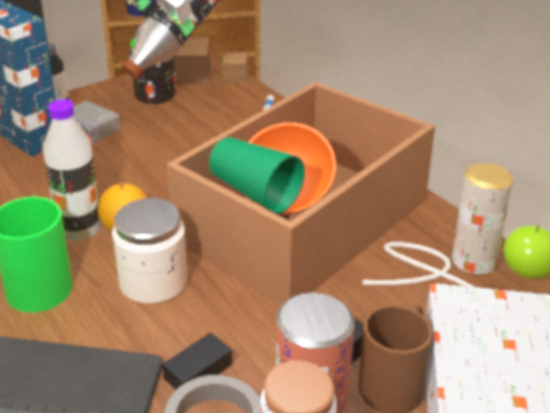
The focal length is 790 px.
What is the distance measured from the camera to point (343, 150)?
3.863ft

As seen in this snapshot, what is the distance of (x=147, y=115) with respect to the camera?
1.325 metres

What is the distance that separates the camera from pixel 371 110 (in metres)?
1.107

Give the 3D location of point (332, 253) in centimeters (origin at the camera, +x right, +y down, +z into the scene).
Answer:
(6.8, 5.6, 97.1)

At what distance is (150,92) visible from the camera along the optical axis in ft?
4.375

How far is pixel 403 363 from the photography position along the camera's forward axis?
782 mm

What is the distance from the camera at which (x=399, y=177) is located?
103.3 centimetres

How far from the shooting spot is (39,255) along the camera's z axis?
2.915ft

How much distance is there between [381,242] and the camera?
41.35 inches

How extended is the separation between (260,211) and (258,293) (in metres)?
0.120

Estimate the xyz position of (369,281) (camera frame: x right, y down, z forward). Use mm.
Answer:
(113, 90, 979)

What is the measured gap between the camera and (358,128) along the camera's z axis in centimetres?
113.8

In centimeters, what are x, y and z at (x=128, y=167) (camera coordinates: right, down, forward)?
(-22.4, -5.9, 119.1)
